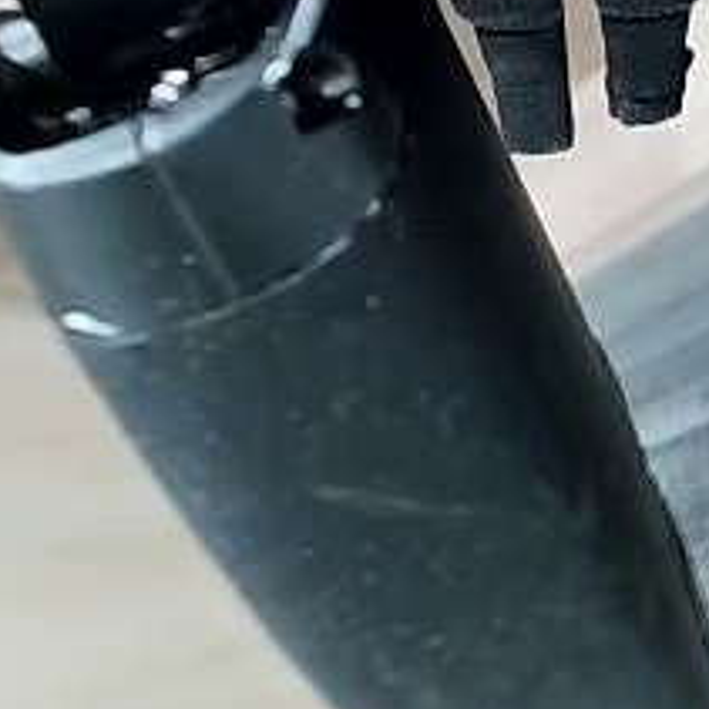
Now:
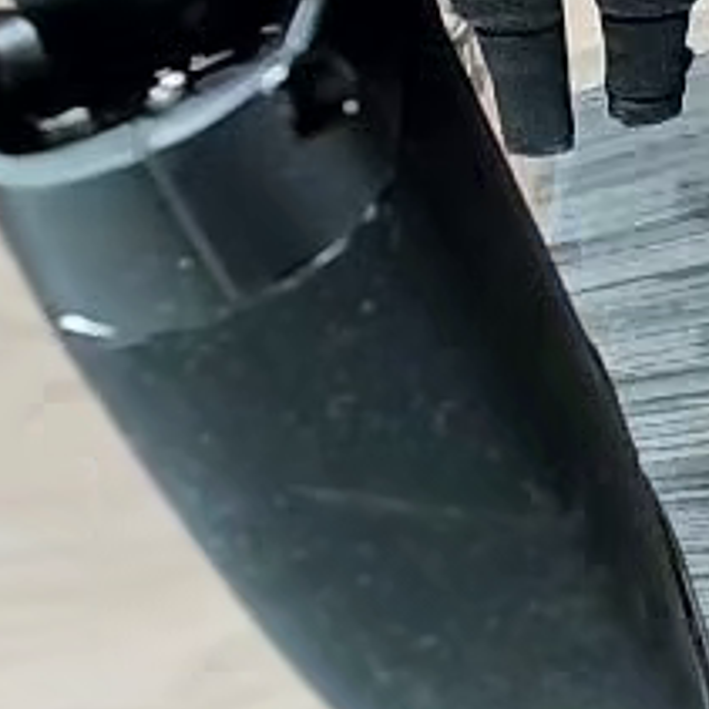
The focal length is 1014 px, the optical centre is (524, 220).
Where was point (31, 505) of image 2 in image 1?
out of view
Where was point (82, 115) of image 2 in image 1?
on the gripper
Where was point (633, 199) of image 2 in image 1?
hidden
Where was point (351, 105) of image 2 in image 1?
on the gripper
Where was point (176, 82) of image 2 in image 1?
on the gripper
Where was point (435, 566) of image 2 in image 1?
on the gripper
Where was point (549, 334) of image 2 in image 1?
on the gripper
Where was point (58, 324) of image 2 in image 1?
on the gripper
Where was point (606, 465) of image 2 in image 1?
on the gripper
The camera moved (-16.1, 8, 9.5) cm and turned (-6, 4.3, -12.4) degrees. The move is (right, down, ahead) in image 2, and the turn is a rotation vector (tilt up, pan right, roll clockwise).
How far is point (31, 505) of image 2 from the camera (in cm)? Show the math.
Same point in image 1: out of view, so can't triangulate
Depth by eye ≈ 37.6 cm
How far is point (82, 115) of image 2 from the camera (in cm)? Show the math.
Same point in image 1: it moves with the camera, so can't triangulate
Depth by eye ≈ 6.0 cm
